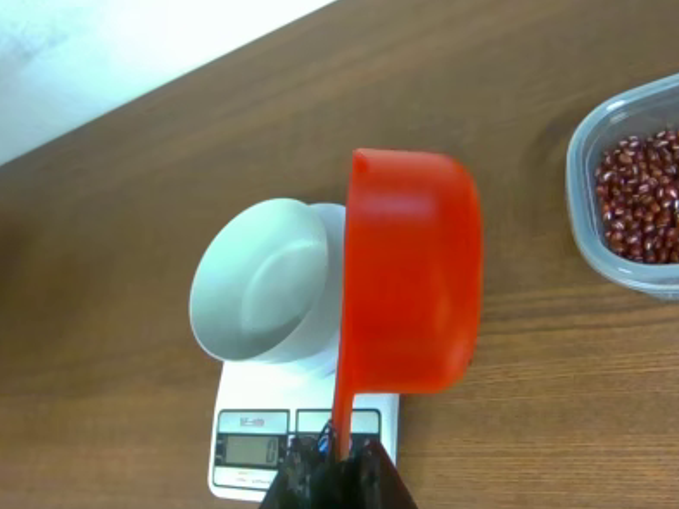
Comparing the scoop at [408, 271] and the spot at [317, 340], the smaller distance from the camera belongs to the scoop at [408, 271].
Taking depth into account, the scoop at [408, 271] and the bowl at [261, 280] are 35.4 cm apart.
The camera sees the spot at [339, 311] at a depth of 37.4 cm.
The camera is separated from the spot at [337, 92] by 55.9 cm.
The segment joining the spot at [11, 75] and the spot at [31, 154] has a length of 16.6 cm.
